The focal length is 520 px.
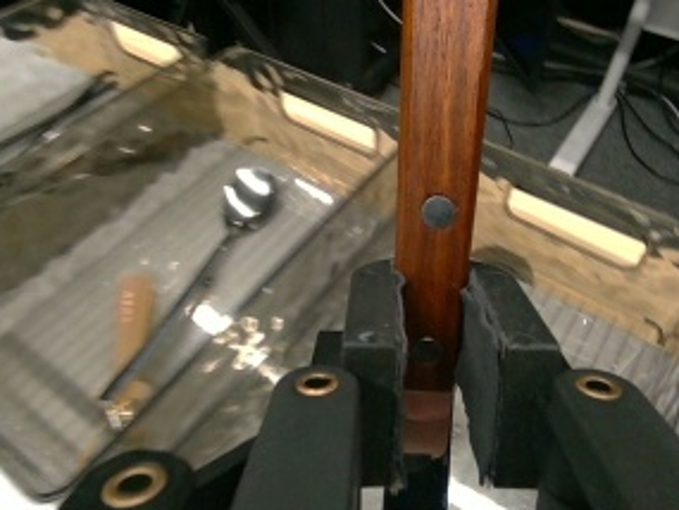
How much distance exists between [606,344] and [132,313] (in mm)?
276

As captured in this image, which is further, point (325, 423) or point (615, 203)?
point (615, 203)

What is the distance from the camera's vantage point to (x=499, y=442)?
73mm

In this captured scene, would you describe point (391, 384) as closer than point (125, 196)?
Yes

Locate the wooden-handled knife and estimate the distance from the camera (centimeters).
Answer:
[449,158], 8.1 centimeters

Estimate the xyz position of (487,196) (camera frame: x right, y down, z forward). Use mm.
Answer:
(91, -36, 312)

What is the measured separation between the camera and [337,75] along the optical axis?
1.225 meters

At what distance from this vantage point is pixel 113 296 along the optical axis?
0.328 m

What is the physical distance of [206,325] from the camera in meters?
0.312

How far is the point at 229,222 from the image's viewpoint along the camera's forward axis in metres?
0.362

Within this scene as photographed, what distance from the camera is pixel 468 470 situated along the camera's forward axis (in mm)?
248

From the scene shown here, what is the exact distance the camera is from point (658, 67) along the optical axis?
1605 mm

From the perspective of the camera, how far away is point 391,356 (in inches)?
2.76

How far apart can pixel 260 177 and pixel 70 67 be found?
0.230m

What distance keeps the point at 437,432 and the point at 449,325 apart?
21mm

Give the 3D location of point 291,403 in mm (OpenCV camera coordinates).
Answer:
(-6, 18, 64)

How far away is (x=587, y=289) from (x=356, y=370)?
27.1cm

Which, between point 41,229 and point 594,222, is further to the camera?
point 41,229
